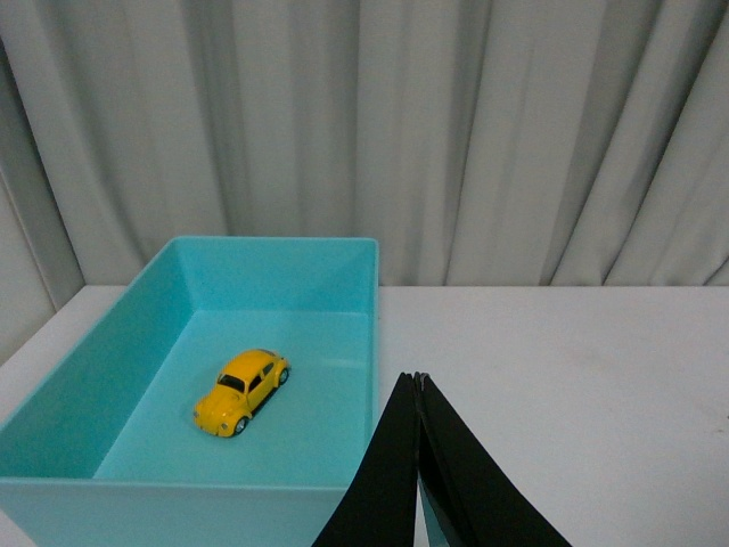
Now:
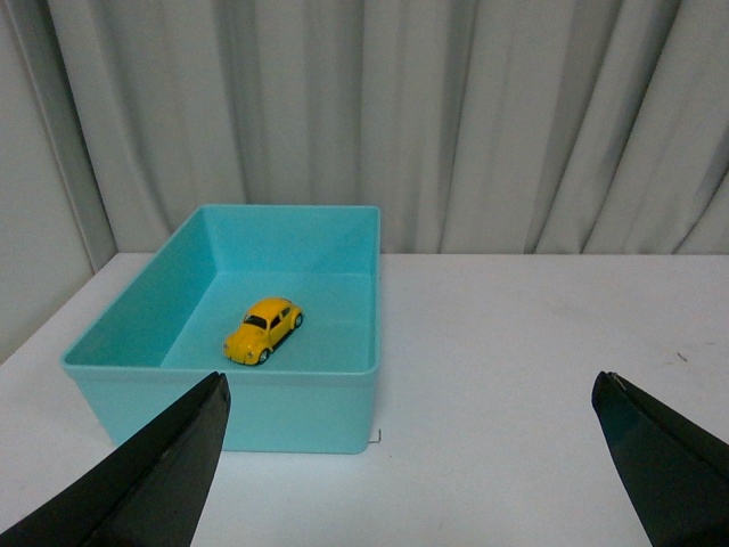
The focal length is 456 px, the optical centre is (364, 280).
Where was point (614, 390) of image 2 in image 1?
on the gripper
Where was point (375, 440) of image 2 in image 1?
hidden
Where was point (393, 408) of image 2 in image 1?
hidden
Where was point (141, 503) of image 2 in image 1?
on the gripper
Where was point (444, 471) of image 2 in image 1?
hidden
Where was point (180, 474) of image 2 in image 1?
on the gripper
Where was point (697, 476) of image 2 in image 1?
on the gripper
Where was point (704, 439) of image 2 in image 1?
on the gripper
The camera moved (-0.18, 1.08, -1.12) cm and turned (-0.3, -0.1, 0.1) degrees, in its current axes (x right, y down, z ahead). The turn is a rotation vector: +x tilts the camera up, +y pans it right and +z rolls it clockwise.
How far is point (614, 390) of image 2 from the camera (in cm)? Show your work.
Same point in image 1: it moves with the camera, so can't triangulate
Depth ≈ 9.4 cm
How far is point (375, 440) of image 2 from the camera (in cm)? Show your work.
Same point in image 1: hidden, so can't triangulate
Depth ≈ 39.8 cm
